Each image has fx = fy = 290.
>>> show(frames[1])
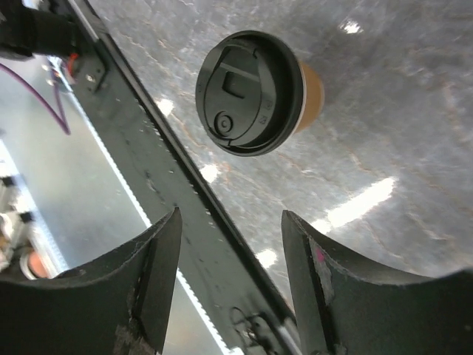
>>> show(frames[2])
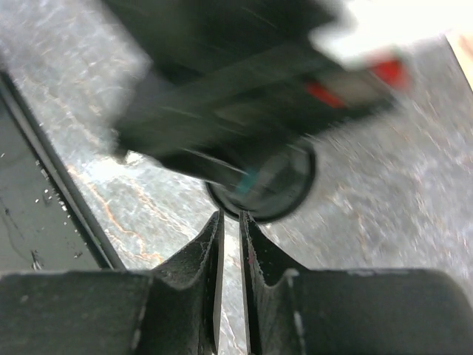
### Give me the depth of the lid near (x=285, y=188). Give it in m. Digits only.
0.199

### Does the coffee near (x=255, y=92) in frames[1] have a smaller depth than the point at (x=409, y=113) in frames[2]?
Yes.

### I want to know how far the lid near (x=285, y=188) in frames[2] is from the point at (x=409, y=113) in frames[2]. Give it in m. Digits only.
0.194

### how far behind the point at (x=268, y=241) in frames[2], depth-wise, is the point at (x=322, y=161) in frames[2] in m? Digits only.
0.206

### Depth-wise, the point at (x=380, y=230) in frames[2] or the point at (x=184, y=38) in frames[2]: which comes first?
point at (x=184, y=38) in frames[2]

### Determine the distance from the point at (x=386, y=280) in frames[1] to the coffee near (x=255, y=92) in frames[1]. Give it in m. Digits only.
0.152

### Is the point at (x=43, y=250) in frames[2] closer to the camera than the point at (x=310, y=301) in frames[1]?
No.

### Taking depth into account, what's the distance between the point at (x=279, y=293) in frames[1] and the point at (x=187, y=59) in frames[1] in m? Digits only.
0.309

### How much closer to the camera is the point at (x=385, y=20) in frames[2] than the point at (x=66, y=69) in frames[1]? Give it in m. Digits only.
0.427

